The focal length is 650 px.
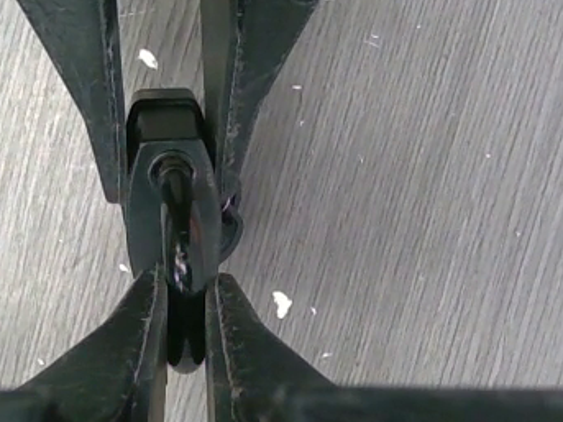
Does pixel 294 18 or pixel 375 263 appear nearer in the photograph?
pixel 294 18

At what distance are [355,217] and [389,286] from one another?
3.0cm

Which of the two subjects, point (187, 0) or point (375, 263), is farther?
point (375, 263)

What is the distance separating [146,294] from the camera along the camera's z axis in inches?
4.80

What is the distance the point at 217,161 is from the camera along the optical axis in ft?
0.556

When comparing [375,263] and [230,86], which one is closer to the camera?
[230,86]

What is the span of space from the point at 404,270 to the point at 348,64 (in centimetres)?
8.1

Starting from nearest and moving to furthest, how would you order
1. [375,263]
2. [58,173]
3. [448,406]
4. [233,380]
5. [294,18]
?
[448,406], [233,380], [294,18], [58,173], [375,263]

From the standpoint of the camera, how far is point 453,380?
0.265m

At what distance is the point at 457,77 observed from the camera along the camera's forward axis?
0.826 ft

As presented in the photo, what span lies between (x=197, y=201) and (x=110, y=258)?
0.298 feet

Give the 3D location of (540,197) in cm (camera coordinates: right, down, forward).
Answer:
(9.9, -0.5, 26.2)

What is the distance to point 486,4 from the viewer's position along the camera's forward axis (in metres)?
0.250

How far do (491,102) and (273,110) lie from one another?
0.272ft

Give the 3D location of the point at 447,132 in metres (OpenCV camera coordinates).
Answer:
(0.062, -0.030, 0.254)

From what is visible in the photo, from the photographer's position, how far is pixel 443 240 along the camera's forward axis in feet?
0.847

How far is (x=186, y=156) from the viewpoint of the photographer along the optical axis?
16.3 centimetres

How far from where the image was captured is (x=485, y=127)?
10.06 inches

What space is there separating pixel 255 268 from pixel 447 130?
0.294 ft

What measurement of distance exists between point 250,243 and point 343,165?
46 mm

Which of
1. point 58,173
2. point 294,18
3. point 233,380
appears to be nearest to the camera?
point 233,380

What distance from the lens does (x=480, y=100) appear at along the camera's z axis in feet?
0.834

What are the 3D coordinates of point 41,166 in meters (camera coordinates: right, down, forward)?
(-0.090, -0.017, 0.233)
